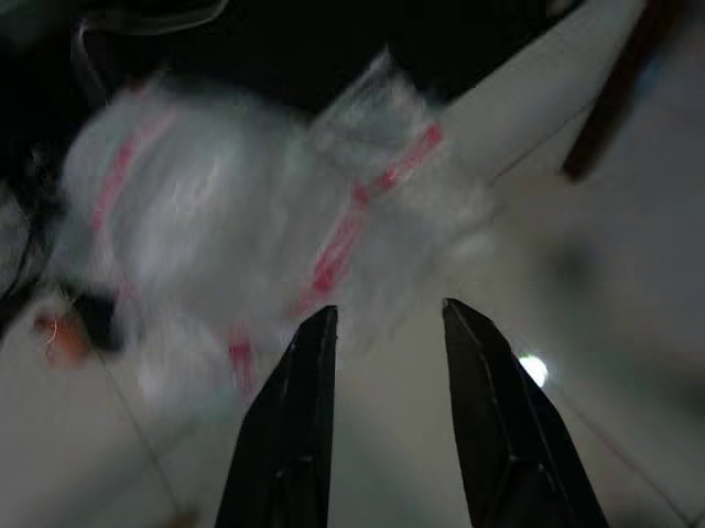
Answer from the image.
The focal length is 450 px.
depth at the point at x=574, y=461 (centimeters) = 7.0
closer to viewer the point at x=605, y=191 vs the point at x=72, y=338 = point at x=605, y=191
the point at x=572, y=151 vs the point at x=275, y=499 depth delta (centimeters) = 83.0
relative depth the point at x=521, y=260 wrt the point at x=506, y=384 (centimeters) = 76.1
the point at x=521, y=260 → the point at x=506, y=384 length (centimeters) = 81.1
